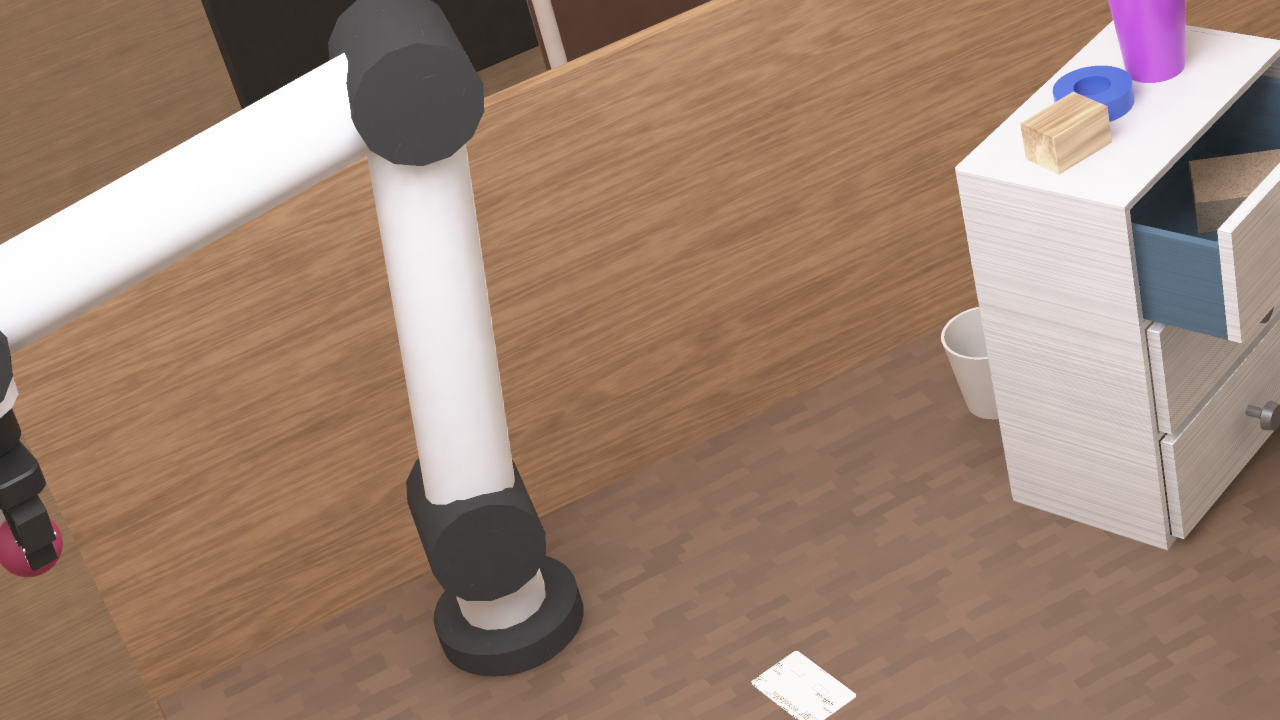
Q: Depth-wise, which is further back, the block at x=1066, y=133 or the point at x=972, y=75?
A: The point at x=972, y=75 is farther.
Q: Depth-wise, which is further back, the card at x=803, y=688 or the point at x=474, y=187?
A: The point at x=474, y=187 is farther.
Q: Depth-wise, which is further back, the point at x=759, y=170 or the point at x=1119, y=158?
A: The point at x=759, y=170 is farther.
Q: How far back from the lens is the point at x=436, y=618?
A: It's roughly 2.15 metres from the lens.
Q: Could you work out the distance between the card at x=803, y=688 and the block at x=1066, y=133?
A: About 0.53 metres apart.
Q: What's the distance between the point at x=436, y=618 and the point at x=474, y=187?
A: It comes to 0.49 metres.
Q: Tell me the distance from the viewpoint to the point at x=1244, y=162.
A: Somewhere near 2.01 metres.
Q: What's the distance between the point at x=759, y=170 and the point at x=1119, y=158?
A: 0.70 metres or so.
